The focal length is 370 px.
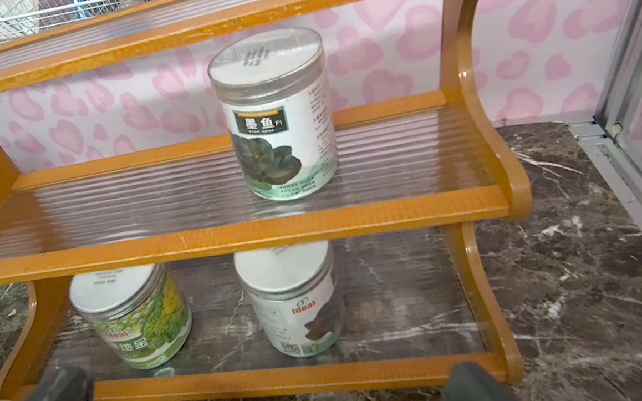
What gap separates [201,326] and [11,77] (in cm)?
29.4

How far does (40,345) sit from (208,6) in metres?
0.400

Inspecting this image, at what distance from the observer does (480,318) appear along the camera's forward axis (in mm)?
370

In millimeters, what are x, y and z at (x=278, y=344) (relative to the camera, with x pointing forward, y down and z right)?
(359, 126, -43)

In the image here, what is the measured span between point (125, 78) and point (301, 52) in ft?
1.531

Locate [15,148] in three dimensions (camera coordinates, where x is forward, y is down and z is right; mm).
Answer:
(669, -98, -627)

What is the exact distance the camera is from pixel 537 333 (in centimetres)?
37.6

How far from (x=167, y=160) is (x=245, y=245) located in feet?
0.514

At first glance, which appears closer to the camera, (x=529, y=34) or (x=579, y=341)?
(x=579, y=341)

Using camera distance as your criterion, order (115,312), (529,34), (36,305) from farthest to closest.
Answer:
(529,34), (36,305), (115,312)

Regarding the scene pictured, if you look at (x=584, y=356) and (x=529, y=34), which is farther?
(x=529, y=34)

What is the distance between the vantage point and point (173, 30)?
0.212 m

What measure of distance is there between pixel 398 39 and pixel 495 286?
32.8 cm

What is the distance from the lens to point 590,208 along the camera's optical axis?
46.3cm

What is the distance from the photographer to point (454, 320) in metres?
0.389

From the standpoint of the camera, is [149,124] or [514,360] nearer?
[514,360]

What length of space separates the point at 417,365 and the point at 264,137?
225 millimetres

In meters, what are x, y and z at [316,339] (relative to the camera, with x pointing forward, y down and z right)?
(0.349, 0.116, -0.007)

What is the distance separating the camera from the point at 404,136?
0.342 metres

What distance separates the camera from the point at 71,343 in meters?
0.413

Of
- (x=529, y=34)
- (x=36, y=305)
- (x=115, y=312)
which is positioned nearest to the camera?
(x=115, y=312)

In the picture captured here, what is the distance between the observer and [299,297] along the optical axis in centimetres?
30.4

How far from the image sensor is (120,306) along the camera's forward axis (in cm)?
30.7
